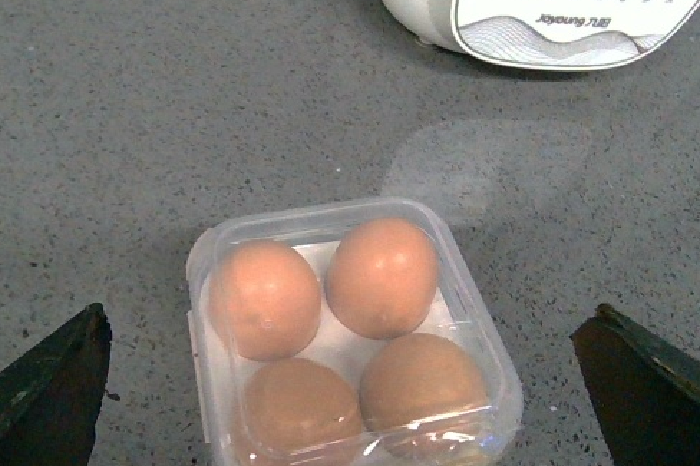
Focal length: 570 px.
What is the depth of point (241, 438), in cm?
16.9
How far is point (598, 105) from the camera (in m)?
0.379
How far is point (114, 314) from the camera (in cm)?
24.4
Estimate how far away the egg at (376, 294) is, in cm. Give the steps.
Actual span ≈ 4.5 cm
Edge pixels: (363, 336), (402, 219)
Apparent span = √((402 - 363)² + (336 - 219)²) = 123 px
Depth = focal length × actual span / apparent span = 570 × 4.5 / 123 = 20.9 cm
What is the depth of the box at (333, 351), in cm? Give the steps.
Actual span ≈ 9.8 cm
Edge pixels: (198, 388), (486, 310)
Apparent span = √((486 - 198)² + (388 - 310)²) = 298 px
Depth = focal length × actual span / apparent span = 570 × 9.8 / 298 = 18.7 cm
